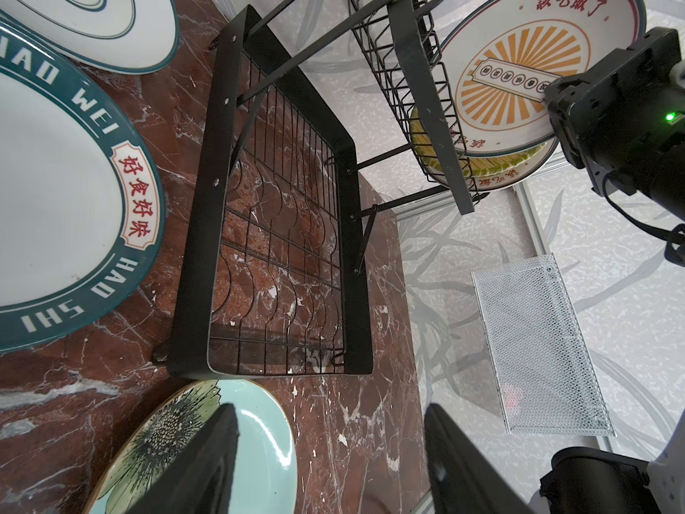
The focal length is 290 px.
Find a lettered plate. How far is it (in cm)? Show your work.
Pixel: (46, 200)
Endpoints: (44, 45), (44, 341)
Size in the image = 341 − 45 = 296 px
Physical size ≈ 19.4 cm
Distance = focal length × physical size ÷ size in the image = 290 × 19.4 ÷ 296 = 19.0 cm
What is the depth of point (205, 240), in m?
0.242
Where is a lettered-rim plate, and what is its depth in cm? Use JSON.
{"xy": [20, 327], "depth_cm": 16.8}
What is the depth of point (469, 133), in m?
0.334
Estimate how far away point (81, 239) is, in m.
0.211
